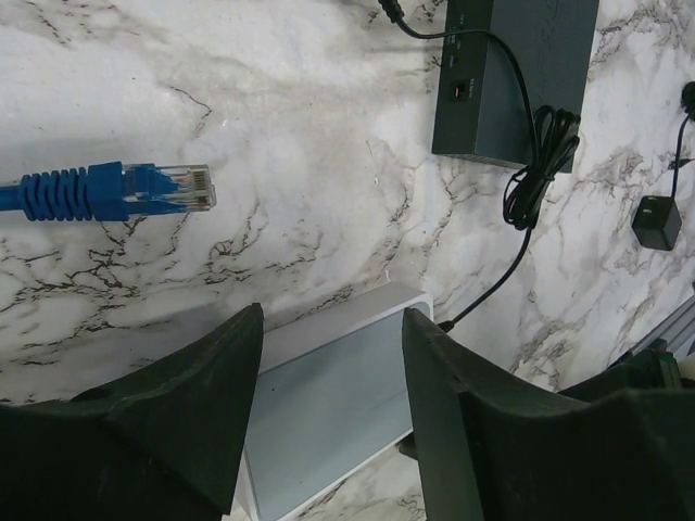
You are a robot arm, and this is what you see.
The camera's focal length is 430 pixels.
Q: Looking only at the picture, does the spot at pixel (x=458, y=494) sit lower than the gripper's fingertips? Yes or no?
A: Yes.
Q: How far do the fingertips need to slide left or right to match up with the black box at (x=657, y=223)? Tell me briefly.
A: Best guess: 28.9cm right.
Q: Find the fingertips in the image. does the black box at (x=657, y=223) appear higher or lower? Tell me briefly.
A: The black box at (x=657, y=223) is higher in the image.
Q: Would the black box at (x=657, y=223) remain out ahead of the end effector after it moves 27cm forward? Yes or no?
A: no
